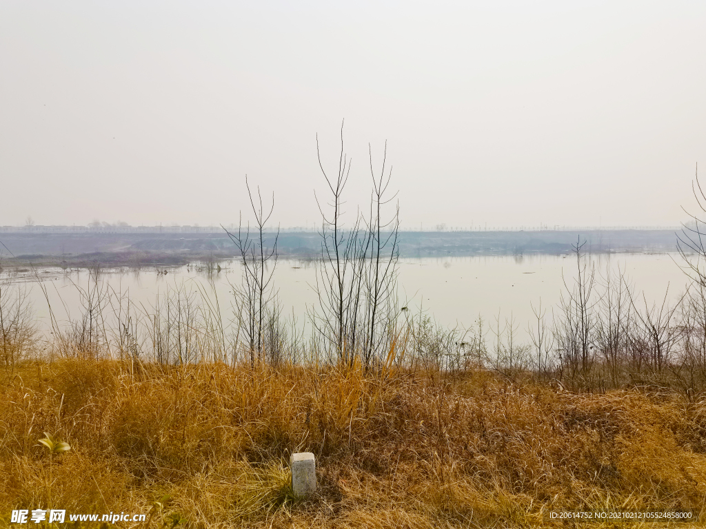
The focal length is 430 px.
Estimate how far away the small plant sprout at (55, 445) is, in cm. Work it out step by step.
Edge pixels: (38, 440), (70, 448)
Physical size parallel to the image plane ≈ 13.7 cm
Size in pixels = √((70 - 38)² + (448 - 440)²) = 33 px
Depth = focal length · physical size / size in pixels = 430 · 13.7 / 33 = 178.5 cm
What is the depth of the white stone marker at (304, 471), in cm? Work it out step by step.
Edge pixels: (302, 452), (303, 496)
Physical size parallel to the image plane ≈ 26.2 cm
Size in pixels = √((303 - 302)² + (496 - 452)²) = 44 px
Depth = focal length · physical size / size in pixels = 430 · 26.2 / 44 = 256.0 cm
